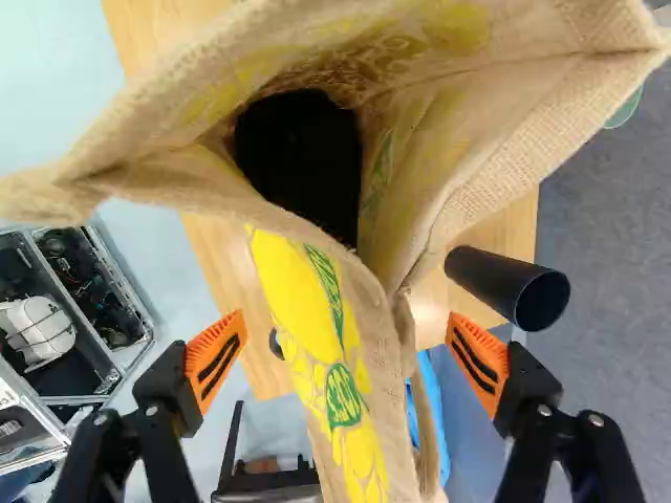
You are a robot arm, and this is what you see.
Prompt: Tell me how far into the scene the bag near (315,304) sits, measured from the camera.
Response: About 251 mm.

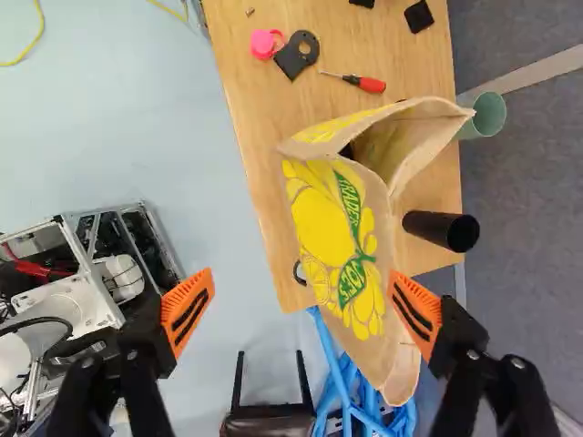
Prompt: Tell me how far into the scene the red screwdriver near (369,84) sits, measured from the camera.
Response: About 533 mm.

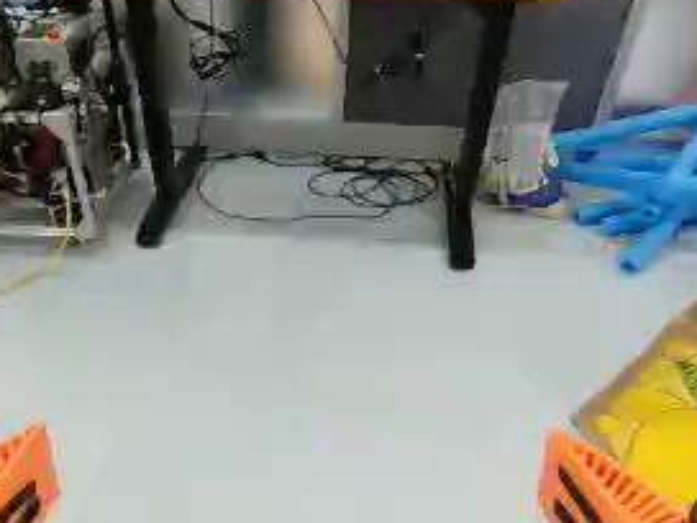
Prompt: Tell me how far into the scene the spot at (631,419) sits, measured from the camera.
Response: About 1162 mm.

